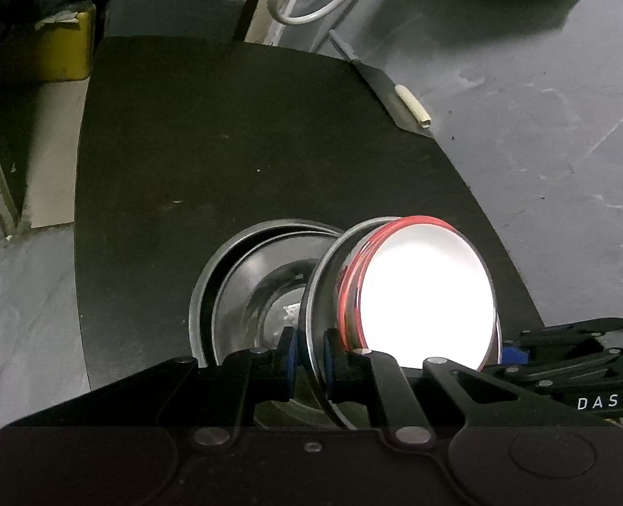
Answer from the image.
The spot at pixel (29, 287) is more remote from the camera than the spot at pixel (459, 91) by 12.7 inches.
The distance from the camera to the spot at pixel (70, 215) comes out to 36.4 inches.
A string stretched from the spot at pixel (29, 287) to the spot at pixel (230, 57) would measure 35.0 inches.
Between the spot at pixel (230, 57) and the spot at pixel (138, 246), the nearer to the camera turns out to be the spot at pixel (138, 246).
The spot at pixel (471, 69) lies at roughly 16.2 inches from the camera.
